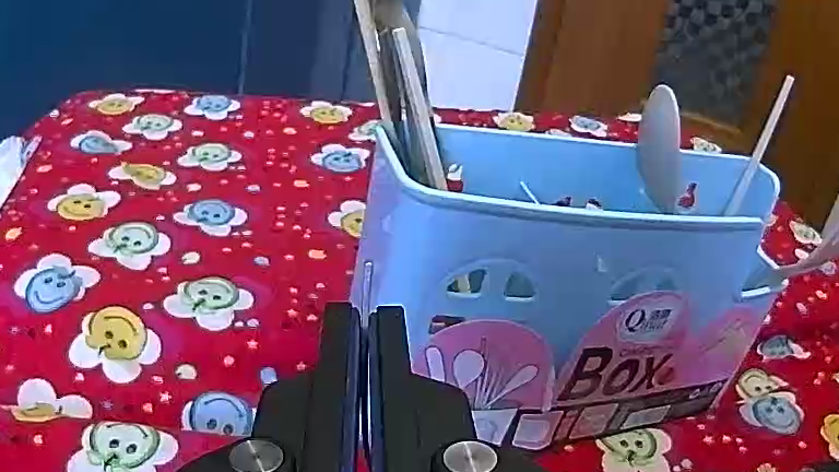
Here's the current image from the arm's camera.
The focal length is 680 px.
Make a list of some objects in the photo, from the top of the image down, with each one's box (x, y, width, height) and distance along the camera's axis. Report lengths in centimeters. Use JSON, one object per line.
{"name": "metal spoon", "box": [637, 84, 48, 130], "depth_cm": 25.9}
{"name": "light blue plastic box", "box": [351, 126, 429, 322], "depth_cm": 21.2}

